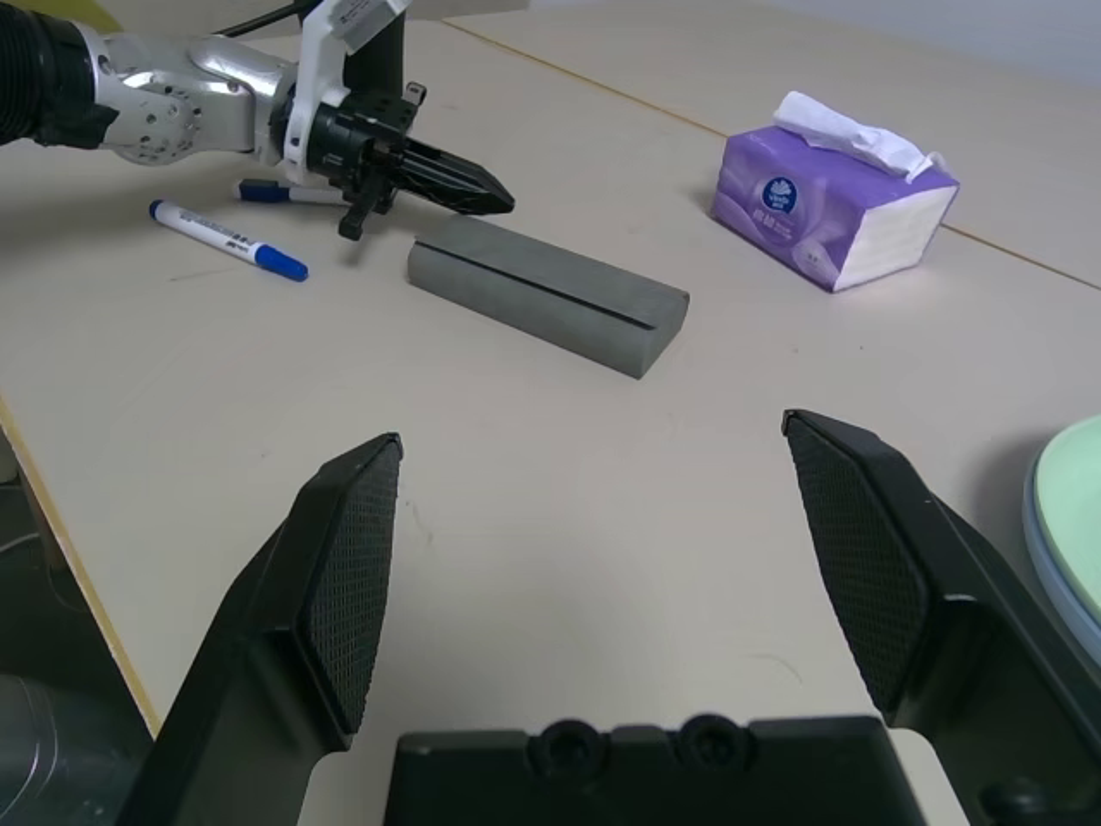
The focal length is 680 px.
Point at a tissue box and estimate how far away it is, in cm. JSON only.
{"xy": [847, 222], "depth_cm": 40.7}
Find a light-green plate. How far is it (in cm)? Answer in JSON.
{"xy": [1069, 472], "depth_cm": 30.5}
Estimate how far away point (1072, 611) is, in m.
0.241
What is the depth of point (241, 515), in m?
0.272
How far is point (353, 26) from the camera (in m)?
0.358
